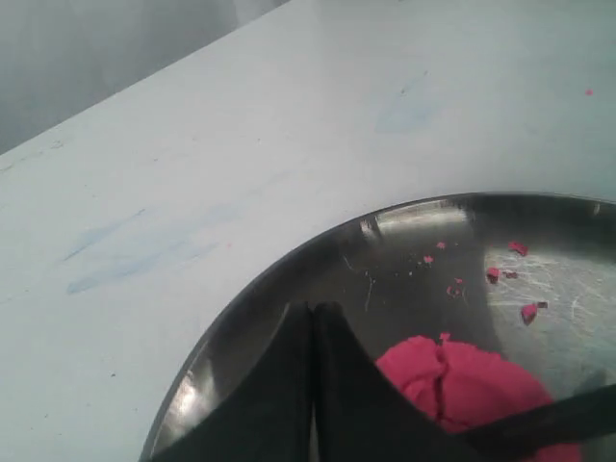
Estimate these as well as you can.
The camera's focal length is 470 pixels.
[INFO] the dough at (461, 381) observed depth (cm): 14.3
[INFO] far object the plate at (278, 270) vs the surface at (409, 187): surface at (409, 187)
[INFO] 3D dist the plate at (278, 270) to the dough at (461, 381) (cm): 9.7
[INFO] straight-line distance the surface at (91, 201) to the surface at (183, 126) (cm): 10.3
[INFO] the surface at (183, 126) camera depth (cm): 38.5
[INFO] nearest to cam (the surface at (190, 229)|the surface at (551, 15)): surface at (190, 229)
